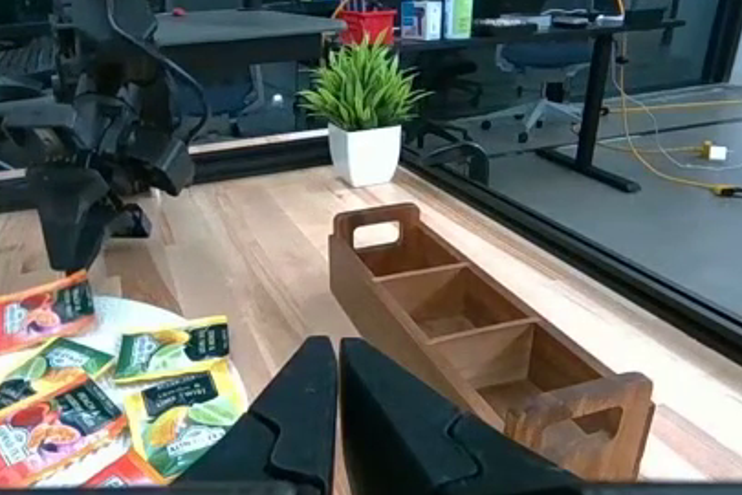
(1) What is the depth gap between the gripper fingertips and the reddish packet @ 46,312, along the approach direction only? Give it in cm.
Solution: 31.5 cm
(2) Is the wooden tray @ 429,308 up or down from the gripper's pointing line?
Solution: down
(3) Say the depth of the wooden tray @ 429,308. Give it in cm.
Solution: 40.7 cm
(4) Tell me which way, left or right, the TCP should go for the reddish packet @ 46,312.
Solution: left
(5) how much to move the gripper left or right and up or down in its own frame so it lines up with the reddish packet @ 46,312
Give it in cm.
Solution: left 19.6 cm, then down 14.2 cm
